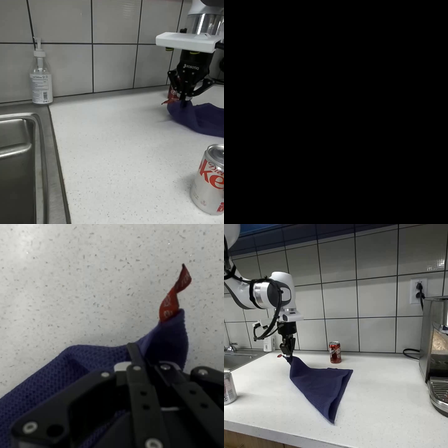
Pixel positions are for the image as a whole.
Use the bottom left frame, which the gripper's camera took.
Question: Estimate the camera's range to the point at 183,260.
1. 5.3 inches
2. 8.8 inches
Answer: 2.

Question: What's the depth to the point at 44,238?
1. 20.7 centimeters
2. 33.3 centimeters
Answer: 1.

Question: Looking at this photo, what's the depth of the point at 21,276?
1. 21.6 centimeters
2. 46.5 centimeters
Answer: 1.

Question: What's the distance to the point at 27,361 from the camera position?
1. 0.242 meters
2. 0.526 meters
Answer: 1.

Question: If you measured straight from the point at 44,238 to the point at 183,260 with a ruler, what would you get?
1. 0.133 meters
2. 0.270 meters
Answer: 1.

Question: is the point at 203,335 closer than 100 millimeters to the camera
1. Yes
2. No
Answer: 2.

